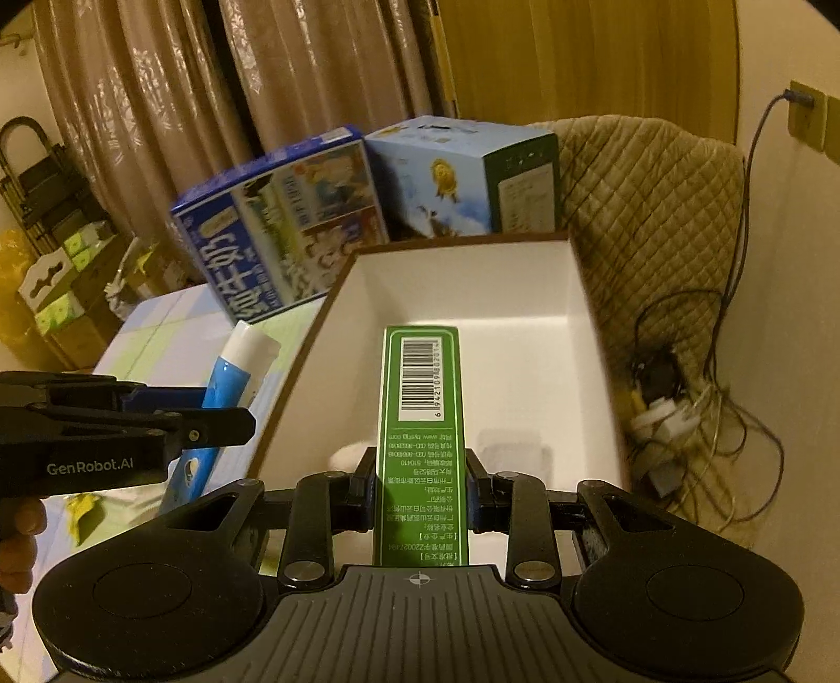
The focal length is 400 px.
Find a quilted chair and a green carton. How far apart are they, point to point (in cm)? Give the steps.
Quilted chair: pixel (646, 210), depth ≈ 52.5 cm
Green carton: pixel (420, 446), depth ≈ 11.8 cm
Offset across the image ≈ 45.8 cm
Depth offset = 52.5 - 11.8 = 40.7 cm
Total distance = sqrt(offset across the image^2 + depth offset^2) = sqrt(45.8^2 + 40.7^2) = 61.3 cm
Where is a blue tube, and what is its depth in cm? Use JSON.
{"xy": [231, 378], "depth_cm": 18.5}
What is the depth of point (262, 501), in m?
0.08
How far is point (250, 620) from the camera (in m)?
0.04
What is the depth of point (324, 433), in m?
0.36
